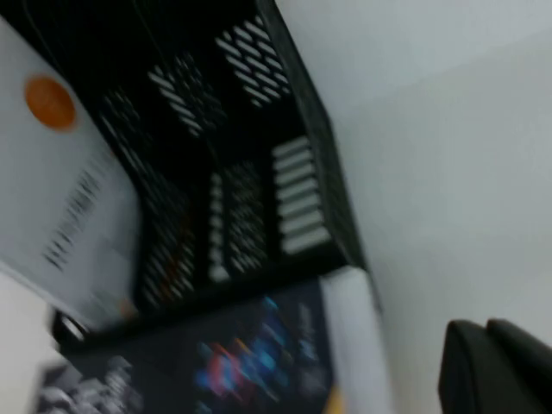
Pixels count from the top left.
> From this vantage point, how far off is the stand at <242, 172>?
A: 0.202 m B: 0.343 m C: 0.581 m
C
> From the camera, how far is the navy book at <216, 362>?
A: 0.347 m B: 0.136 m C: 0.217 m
A
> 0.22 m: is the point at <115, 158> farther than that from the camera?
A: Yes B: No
A
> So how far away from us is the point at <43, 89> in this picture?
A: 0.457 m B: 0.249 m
A
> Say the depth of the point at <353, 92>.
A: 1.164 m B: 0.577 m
B
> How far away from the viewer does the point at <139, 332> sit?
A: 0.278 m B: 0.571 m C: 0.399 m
C
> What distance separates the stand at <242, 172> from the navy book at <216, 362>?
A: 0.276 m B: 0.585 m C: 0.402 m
A
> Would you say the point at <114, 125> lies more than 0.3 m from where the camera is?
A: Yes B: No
A
